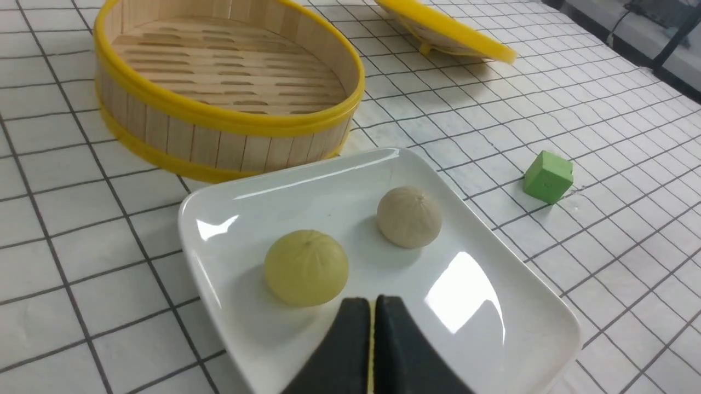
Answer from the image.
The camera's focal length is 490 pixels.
**Question:** In this picture, how far from the camera is the beige-grey bun? (in inches)
Write N/A for anything that's not in the picture.
**Answer:** 14.5 in.

**Question:** Guess how far the yellow-green bun is from the lens. (in inches)
Write N/A for anything that's not in the picture.
**Answer:** 11.9 in.

**Question:** Find a plate and give the pixel. Write N/A for anything that's not in the picture.
**Answer:** (246,218)

**Question:** Which is farther out, the spot at (355,175) or the spot at (677,52)?
**Answer:** The spot at (677,52).

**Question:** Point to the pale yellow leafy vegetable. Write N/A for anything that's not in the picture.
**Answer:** N/A

**Question:** Estimate how far from the lens the spot at (541,302) is. (in inches)
**Answer:** 15.5 in.

